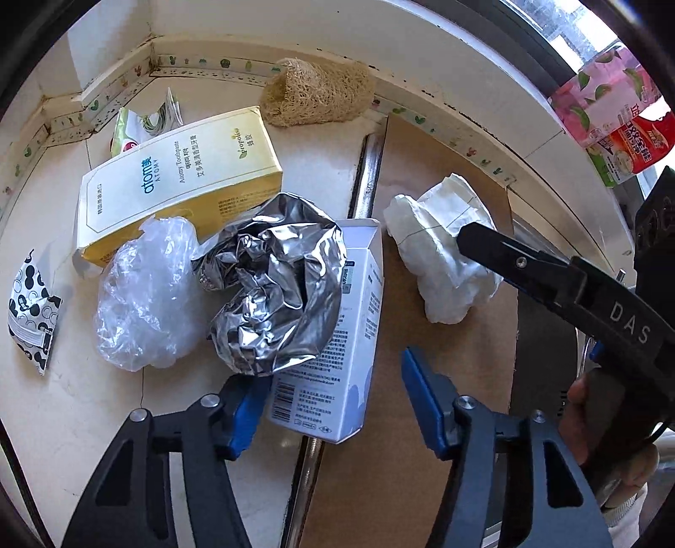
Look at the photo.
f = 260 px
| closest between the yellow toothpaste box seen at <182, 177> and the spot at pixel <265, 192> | the yellow toothpaste box seen at <182, 177> |
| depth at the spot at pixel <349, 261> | 113 mm |
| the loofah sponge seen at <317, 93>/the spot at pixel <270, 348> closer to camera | the spot at pixel <270, 348> |
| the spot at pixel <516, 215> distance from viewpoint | 242 mm |
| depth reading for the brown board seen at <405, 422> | 137 mm |
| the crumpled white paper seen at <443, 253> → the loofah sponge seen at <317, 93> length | 136 mm |
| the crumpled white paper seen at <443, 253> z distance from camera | 121 mm |
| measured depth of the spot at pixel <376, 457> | 127 mm |
